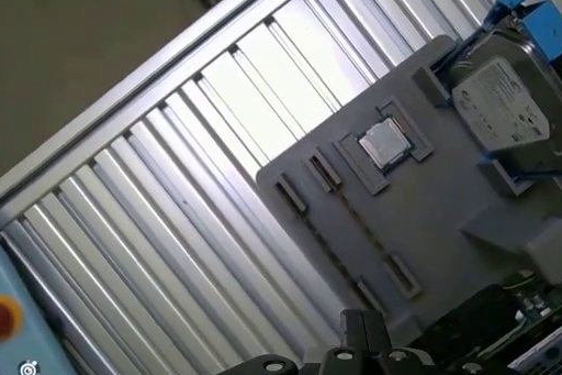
width (the small silver processor chip):
3.4cm
